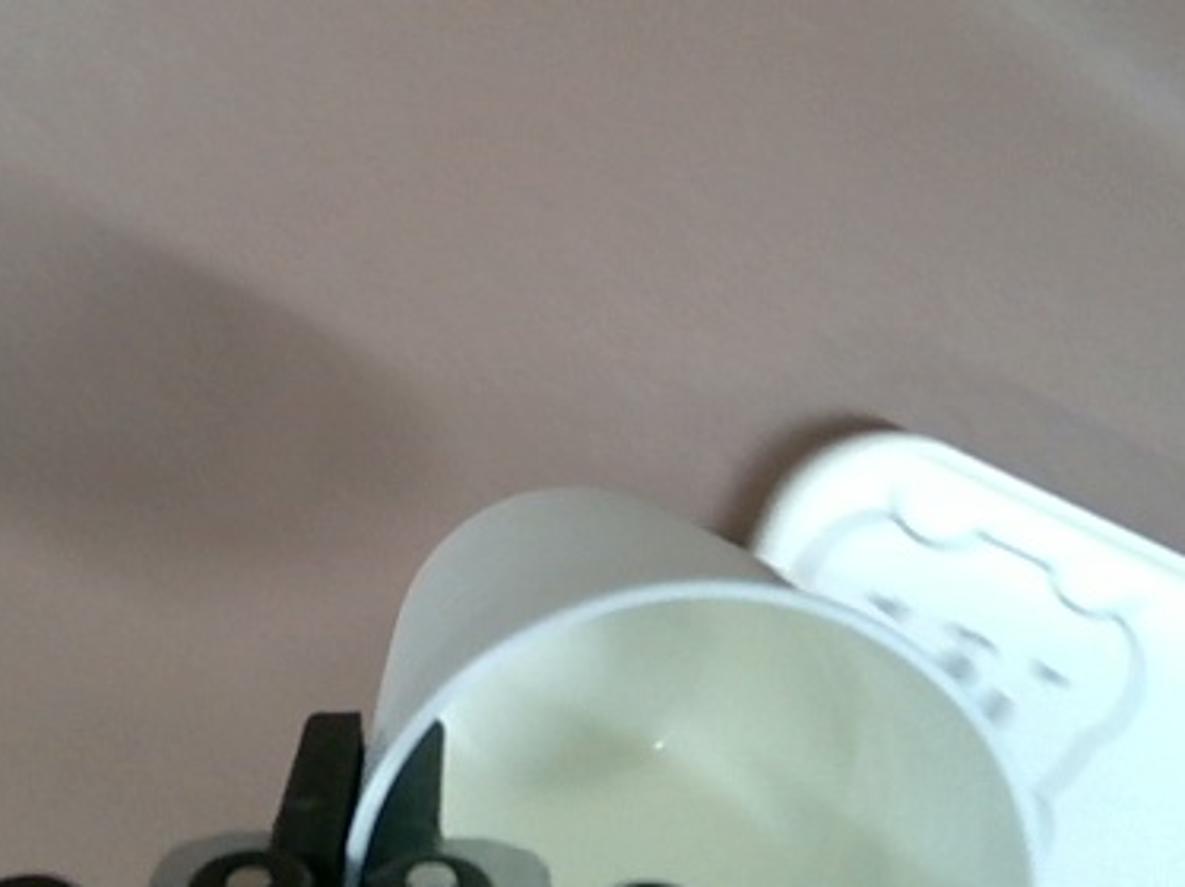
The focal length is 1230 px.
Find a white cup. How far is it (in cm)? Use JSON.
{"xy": [666, 717], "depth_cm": 21.6}
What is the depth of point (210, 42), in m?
0.289
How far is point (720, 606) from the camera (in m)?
0.210
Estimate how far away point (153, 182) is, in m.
0.291
